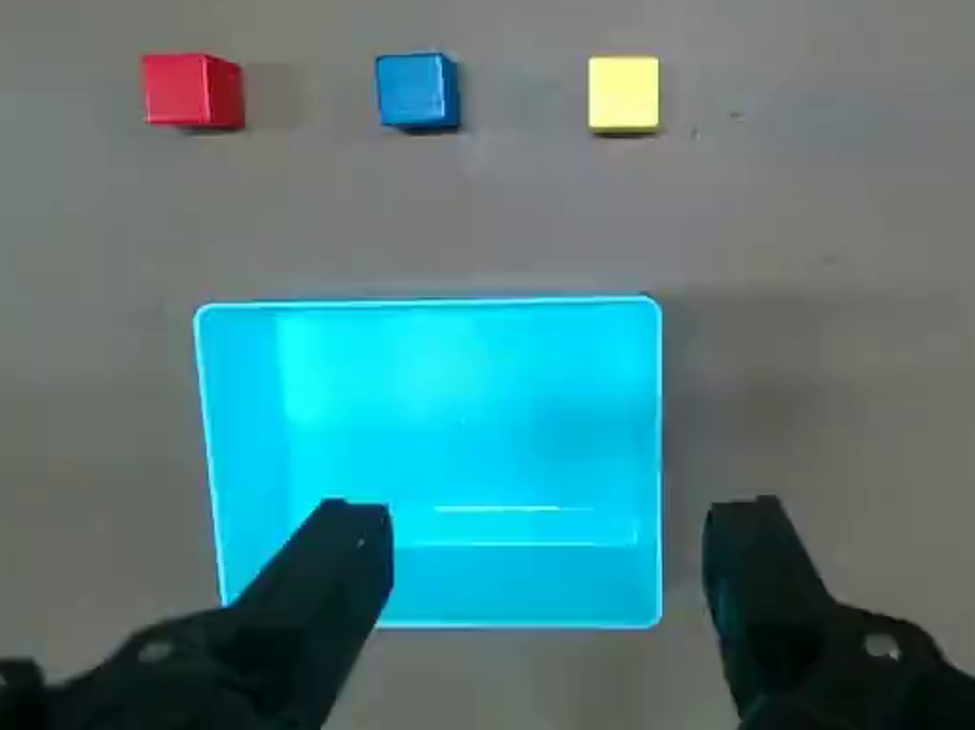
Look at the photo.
**If the blue block at (418, 88) and the yellow block at (625, 95) swapped places, would the blue block at (418, 88) end up farther right in the picture?**
yes

**If this photo were flipped top-to-bottom, on which side of centre would the red block at (190, 88) be: left or right?**
left

**Which of the two gets the larger horizontal pixel coordinate, the red block at (190, 88) or the yellow block at (625, 95)?**
the yellow block

